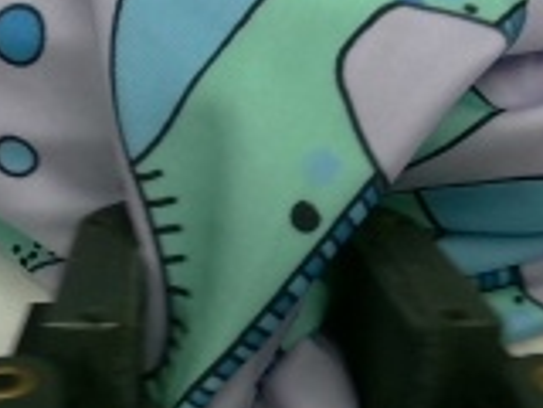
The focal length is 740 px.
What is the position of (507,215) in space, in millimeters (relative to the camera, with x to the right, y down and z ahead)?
(29, 2, 98)

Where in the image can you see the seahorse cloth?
(408, 11)

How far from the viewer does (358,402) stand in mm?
83

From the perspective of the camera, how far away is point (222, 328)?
0.070 metres

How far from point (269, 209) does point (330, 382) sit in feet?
0.083

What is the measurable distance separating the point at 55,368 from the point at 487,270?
0.061 meters

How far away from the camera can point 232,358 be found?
0.071 metres

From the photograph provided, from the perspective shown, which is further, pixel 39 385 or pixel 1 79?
pixel 1 79

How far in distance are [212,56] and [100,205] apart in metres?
0.028

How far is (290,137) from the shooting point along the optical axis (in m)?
0.070

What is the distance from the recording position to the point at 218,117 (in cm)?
7.1

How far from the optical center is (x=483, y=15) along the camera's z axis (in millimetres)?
78

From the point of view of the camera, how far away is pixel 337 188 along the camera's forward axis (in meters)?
0.070

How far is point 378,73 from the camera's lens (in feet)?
0.238

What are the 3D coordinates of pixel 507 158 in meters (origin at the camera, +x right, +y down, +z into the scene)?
(0.028, -0.005, 0.092)

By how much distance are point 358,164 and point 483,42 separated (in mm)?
19

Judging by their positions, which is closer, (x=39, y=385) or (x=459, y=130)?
(x=39, y=385)
